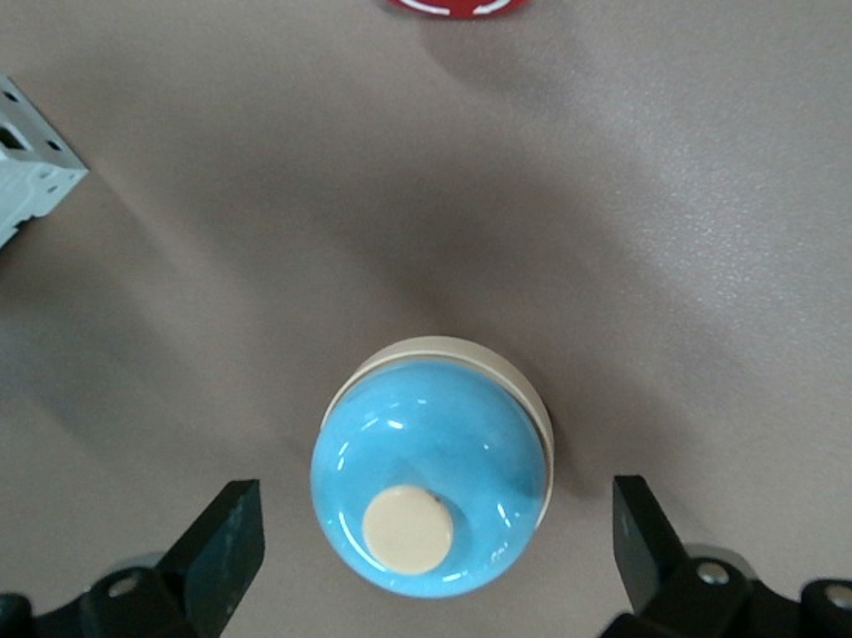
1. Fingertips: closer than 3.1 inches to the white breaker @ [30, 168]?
no
